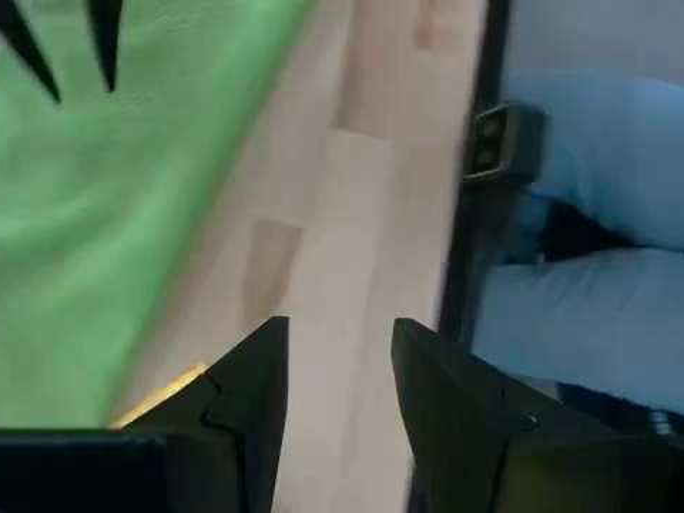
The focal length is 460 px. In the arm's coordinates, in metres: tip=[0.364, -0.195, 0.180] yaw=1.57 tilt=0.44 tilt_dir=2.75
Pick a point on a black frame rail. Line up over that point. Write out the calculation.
Black frame rail: at (473, 214)
Going straight down, the gripper lands at: (270, 307)
Offset right in the picture ≈ 0.143 m
Offset up in the picture ≈ 0.064 m
Picture right, in the arm's axes = (cos(yaw), sin(yaw)) = (cos(1.57), sin(1.57)) = (0.001, 1.000)
Picture up, in the arm's axes = (-sin(yaw), cos(yaw)) = (-1.000, 0.001)
Move = offset right * picture right + offset up * picture up = 0.143 * (0.001, 1.000) + 0.064 * (-1.000, 0.001) = (-0.064, 0.143) m
Target = tip + move = (0.364, -0.195) + (-0.064, 0.143) = (0.300, -0.052) m
Distance to move = sqrt((-0.064)^2 + 0.143^2) = 0.157 m
Lined up before moving (within 0.02 m)? 0.157 >= 0.02, so no
